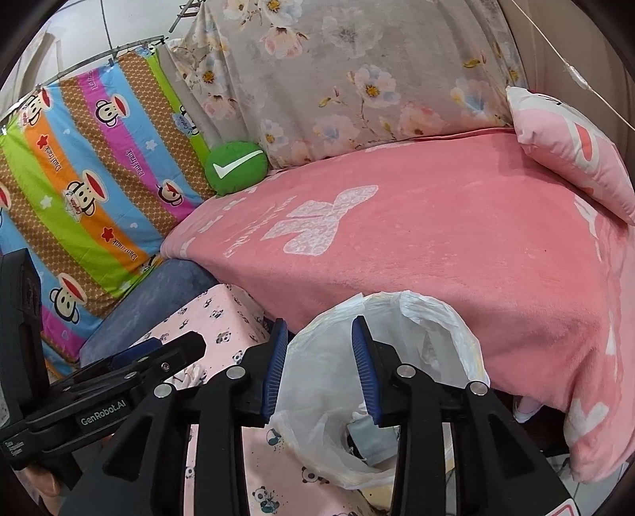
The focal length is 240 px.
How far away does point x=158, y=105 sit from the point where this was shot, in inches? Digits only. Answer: 33.5
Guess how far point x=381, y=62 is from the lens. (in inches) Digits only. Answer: 22.7
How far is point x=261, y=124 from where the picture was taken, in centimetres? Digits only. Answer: 101.6
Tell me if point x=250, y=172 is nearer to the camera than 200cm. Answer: Yes
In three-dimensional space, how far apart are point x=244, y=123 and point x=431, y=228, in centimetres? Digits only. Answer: 114.6
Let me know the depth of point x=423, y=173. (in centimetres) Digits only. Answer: 52.2
